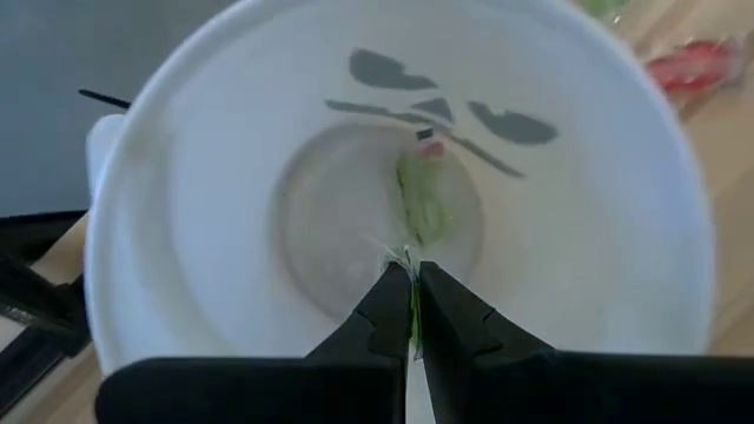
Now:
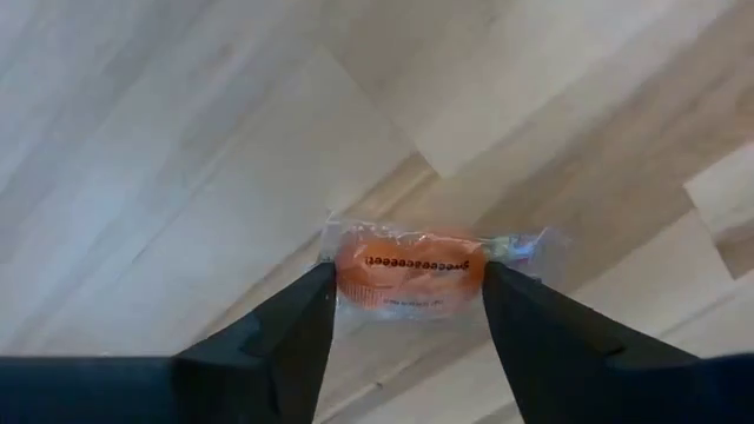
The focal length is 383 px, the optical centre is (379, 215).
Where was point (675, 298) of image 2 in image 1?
out of view
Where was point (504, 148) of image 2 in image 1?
out of view
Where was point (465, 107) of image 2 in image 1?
out of view
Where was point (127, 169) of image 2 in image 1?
out of view
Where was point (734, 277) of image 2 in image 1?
out of view
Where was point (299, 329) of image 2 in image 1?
on the gripper
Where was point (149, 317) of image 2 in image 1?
out of view
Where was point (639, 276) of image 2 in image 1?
out of view
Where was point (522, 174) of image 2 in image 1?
out of view
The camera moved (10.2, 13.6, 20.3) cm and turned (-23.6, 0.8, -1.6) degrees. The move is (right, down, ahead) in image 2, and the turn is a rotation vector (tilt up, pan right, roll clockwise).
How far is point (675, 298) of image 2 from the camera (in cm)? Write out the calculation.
Same point in image 1: out of view, so can't triangulate
Estimated depth ≈ 12.0 cm
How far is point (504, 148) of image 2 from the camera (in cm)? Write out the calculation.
Same point in image 1: out of view, so can't triangulate
Estimated depth ≈ 9.5 cm
